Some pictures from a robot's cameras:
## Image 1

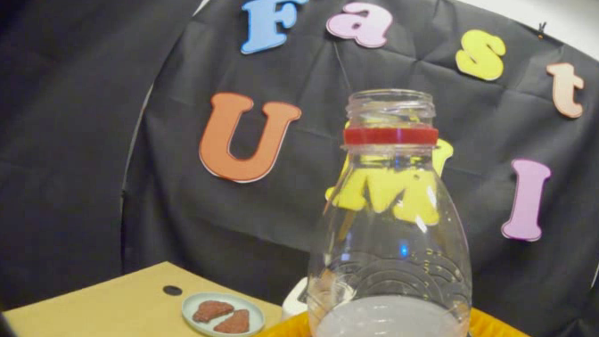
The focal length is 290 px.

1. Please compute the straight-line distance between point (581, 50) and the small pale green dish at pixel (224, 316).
1820 mm
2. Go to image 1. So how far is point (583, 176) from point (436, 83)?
675 mm
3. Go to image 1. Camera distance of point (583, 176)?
670 mm
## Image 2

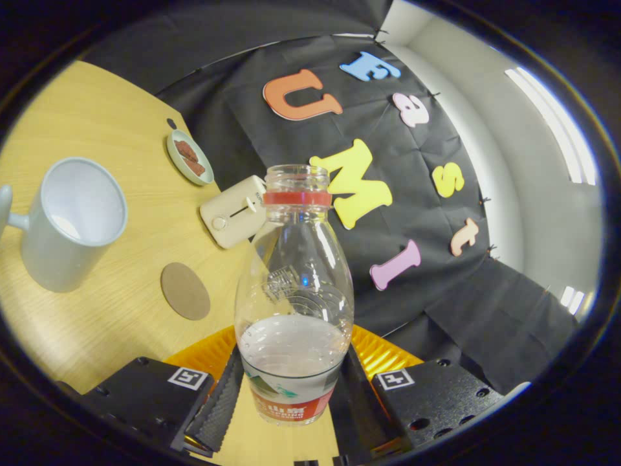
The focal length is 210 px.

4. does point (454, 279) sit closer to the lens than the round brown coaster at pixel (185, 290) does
No
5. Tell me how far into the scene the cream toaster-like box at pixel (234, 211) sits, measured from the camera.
437 mm
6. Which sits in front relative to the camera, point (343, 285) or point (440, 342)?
Point (343, 285)
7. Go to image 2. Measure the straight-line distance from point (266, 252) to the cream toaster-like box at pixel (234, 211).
380 mm
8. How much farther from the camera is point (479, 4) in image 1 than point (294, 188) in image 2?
851 mm
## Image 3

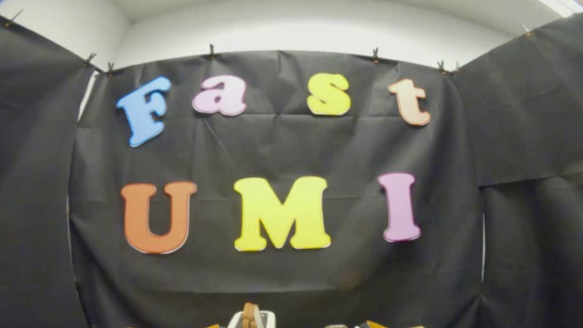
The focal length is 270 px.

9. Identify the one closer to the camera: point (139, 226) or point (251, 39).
Point (139, 226)
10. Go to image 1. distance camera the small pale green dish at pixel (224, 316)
606 mm
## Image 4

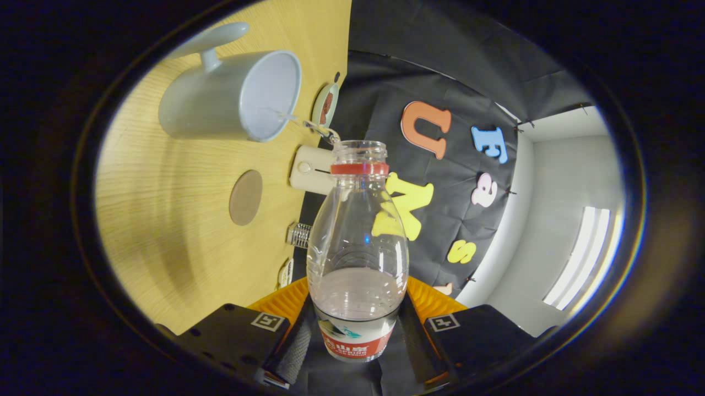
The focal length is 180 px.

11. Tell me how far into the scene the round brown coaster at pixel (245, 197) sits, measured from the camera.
256 mm
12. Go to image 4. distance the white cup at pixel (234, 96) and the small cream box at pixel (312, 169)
404 mm
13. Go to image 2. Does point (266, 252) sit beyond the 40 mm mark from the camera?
Yes
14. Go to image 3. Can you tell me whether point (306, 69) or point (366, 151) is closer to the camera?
Point (366, 151)
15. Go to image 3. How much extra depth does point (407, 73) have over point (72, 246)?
384 mm
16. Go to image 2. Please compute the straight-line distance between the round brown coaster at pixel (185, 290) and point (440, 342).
1142 mm
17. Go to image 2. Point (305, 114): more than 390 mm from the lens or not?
Yes
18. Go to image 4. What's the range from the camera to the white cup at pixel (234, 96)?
55 mm
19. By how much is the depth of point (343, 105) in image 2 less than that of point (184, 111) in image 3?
343 mm
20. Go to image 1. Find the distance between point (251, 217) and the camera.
883 mm
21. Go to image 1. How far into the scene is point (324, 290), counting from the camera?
92 mm
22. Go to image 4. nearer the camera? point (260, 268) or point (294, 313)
Point (294, 313)
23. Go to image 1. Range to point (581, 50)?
779 mm
